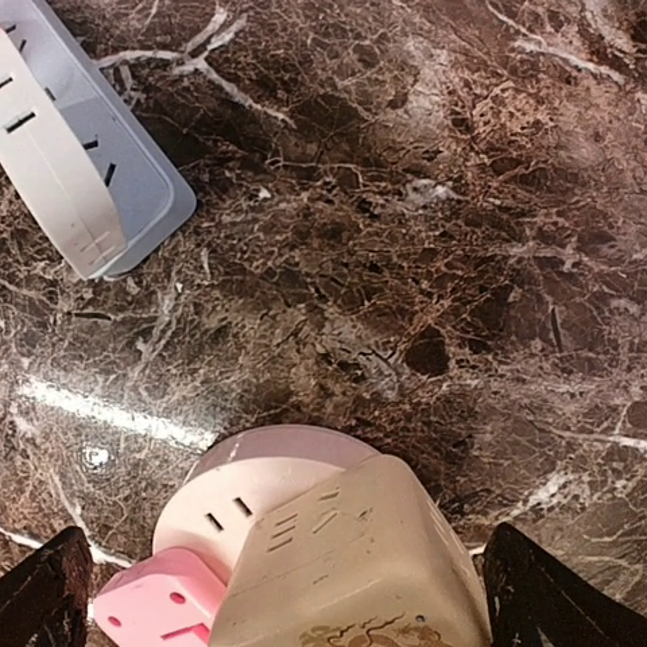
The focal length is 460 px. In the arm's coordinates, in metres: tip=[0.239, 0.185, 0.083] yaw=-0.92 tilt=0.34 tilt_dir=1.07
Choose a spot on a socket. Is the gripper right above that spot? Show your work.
Socket: pixel (258, 485)
Spot straight below the gripper: (295, 524)
Gap right in the image ≈ -0.015 m
Gap up in the image ≈ -0.005 m (as if seen from straight overhead; perspective puts the point's pixel above the landing spot)
Image right, in the arm's axes = (cos(yaw), sin(yaw)) = (cos(-0.92), sin(-0.92)) = (0.606, -0.796)
Image up, in the arm's axes = (-sin(yaw), cos(yaw)) = (0.796, 0.606)
Move = gap right * image right + gap up * image up = -0.015 * (0.606, -0.796) + (-0.005) * (0.796, 0.606) = (-0.013, 0.009) m
Target = tip + move = (0.239, 0.185) + (-0.013, 0.009) = (0.226, 0.194) m
Distance to move = sqrt((-0.013)^2 + 0.009^2) = 0.016 m
Lined up (within 0.02 m)? 0.016 < 0.02, so yes
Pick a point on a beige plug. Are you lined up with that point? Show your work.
Beige plug: pixel (365, 566)
Spot straight below the gripper: (295, 524)
Gap right in the image ≈ 0.018 m
Gap up in the image ≈ 0.005 m (as if seen from straight overhead; perspective puts the point's pixel below the landing spot)
Image right, in the arm's axes = (cos(yaw), sin(yaw)) = (cos(-0.92), sin(-0.92)) = (0.606, -0.796)
Image up, in the arm's axes = (-sin(yaw), cos(yaw)) = (0.796, 0.606)
Move = gap right * image right + gap up * image up = 0.018 * (0.606, -0.796) + 0.005 * (0.796, 0.606) = (0.015, -0.011) m
Target = tip + move = (0.239, 0.185) + (0.015, -0.011) = (0.254, 0.174) m
Distance to move = sqrt(0.015^2 + (-0.011)^2) = 0.019 m
Lined up (within 0.02 m)? 0.019 < 0.02, so yes
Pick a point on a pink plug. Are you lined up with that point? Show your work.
Pink plug: pixel (157, 613)
Spot straight below the gripper: (295, 524)
Gap right in the image ≈ -0.050 m
Gap up in the image ≈ -0.054 m
Image right, in the arm's axes = (cos(yaw), sin(yaw)) = (cos(-0.92), sin(-0.92)) = (0.606, -0.796)
Image up, in the arm's axes = (-sin(yaw), cos(yaw)) = (0.796, 0.606)
Move = gap right * image right + gap up * image up = -0.050 * (0.606, -0.796) + (-0.054) * (0.796, 0.606) = (-0.073, 0.007) m
Target = tip + move = (0.239, 0.185) + (-0.073, 0.007) = (0.166, 0.192) m
Distance to move = sqrt((-0.073)^2 + 0.007^2) = 0.073 m
Lined up (within 0.02 m)? 0.073 >= 0.02, so no
